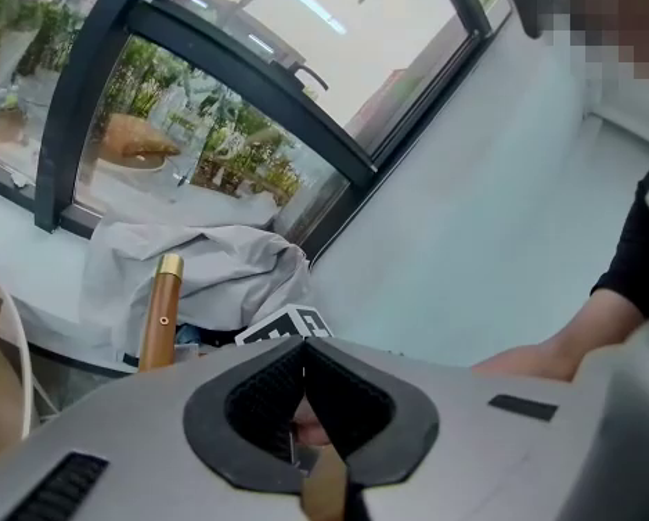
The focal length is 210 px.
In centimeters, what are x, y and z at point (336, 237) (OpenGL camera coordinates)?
(4.8, 8.5, -78.3)

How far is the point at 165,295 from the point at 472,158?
2.518ft

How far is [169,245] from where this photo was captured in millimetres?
518

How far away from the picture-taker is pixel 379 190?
71.2 cm

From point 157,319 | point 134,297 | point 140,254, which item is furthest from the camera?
point 140,254

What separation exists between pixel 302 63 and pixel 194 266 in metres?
0.630

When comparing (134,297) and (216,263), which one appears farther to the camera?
(216,263)

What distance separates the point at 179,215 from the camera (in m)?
0.651

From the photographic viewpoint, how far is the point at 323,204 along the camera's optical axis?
0.857 metres

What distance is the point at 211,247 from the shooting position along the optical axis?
0.569 meters

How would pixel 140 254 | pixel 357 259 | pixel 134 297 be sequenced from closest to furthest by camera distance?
pixel 134 297, pixel 140 254, pixel 357 259

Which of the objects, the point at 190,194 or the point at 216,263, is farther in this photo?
the point at 190,194

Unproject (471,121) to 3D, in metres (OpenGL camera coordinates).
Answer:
(0.489, 0.429, -0.527)

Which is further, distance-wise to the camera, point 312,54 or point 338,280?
point 338,280

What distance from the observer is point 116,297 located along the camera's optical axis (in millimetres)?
397

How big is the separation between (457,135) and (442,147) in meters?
0.066

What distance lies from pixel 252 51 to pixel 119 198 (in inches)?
27.94

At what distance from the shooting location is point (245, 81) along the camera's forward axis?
15.07 inches

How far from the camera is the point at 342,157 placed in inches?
24.75

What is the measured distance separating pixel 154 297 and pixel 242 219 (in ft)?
2.172

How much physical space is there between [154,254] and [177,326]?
0.732 feet

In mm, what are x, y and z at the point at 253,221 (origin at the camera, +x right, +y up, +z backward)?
(-285, 159, -804)

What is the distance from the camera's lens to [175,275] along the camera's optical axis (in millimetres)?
183
